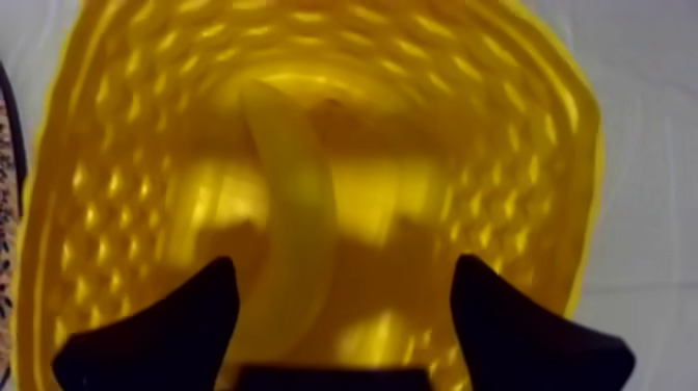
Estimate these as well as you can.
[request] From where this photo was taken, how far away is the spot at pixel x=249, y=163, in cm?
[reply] 19.9 cm
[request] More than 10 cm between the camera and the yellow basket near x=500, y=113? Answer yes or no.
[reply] yes
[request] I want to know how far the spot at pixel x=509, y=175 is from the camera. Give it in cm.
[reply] 17.1 cm
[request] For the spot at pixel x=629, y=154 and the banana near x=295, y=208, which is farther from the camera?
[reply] the spot at pixel x=629, y=154
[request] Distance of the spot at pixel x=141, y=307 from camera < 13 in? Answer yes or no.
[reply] yes
